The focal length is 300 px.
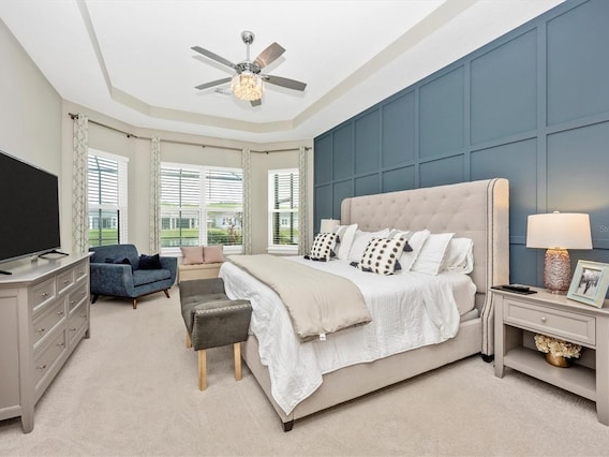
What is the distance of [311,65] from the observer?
12.7ft

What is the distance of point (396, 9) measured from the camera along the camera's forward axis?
2851 mm

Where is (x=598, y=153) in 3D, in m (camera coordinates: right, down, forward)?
(2.29, -0.58, 2.39)

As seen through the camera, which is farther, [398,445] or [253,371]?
[253,371]

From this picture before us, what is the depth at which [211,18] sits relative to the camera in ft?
9.62

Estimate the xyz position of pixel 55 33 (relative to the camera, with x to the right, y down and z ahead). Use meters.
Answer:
(-2.42, -1.89, 2.79)

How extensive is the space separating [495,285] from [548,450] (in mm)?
1369

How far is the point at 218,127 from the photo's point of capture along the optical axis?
18.4 feet

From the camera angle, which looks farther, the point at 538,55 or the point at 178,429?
the point at 538,55

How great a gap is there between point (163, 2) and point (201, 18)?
1.17 feet

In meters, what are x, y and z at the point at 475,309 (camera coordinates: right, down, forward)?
(1.64, 0.78, 2.91)

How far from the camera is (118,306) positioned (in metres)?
4.35

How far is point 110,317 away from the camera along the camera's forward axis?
3.87 meters

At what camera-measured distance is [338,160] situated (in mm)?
5474

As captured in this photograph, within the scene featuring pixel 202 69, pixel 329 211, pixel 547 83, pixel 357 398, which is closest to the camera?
pixel 357 398

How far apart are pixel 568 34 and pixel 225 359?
160 inches

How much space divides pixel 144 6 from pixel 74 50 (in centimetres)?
102

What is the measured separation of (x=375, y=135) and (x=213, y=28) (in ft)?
8.60

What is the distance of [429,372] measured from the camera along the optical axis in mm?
2520

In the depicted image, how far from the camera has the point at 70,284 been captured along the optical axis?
2559mm

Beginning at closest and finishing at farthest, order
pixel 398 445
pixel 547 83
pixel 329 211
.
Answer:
pixel 398 445 → pixel 547 83 → pixel 329 211

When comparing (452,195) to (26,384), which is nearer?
(26,384)

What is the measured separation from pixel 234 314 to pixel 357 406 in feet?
3.52
